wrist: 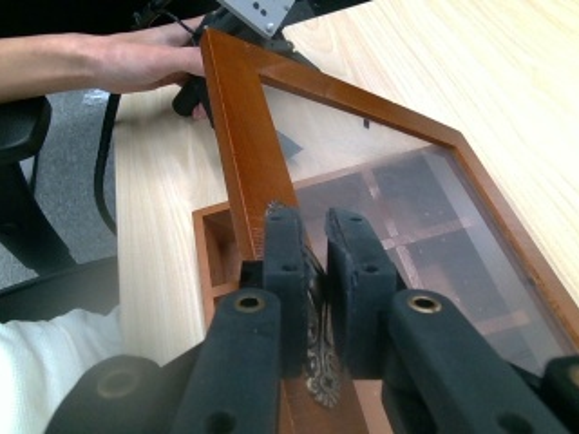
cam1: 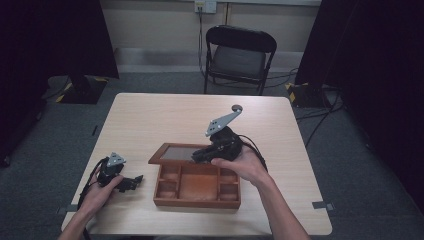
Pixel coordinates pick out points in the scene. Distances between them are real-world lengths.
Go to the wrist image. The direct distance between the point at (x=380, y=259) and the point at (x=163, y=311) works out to 10.2in.
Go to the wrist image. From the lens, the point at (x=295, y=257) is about 3.3in away.
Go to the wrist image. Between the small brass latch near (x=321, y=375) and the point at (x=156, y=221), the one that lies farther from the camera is the point at (x=156, y=221).
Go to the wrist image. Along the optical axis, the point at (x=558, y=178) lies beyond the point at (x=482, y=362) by 10.4in.
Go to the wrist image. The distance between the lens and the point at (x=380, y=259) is 3.2in.
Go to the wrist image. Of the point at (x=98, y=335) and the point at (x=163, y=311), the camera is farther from the point at (x=98, y=335).
